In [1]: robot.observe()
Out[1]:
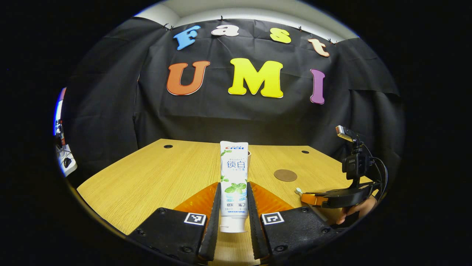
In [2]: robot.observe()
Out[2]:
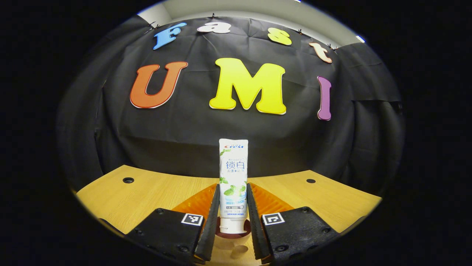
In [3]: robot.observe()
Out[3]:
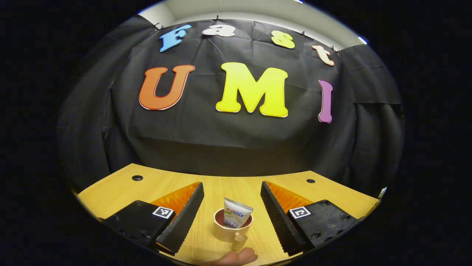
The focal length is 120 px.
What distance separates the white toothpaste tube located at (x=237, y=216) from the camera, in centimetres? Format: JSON {"result_cm": 13.3}
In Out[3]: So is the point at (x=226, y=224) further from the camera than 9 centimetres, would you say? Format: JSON {"result": true}
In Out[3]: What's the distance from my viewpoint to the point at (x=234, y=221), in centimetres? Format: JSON {"result_cm": 13.9}
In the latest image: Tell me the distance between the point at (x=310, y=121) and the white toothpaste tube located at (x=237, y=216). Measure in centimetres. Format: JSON {"result_cm": 59.7}
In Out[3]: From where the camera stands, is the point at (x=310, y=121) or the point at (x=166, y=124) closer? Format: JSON {"result": "point at (x=166, y=124)"}
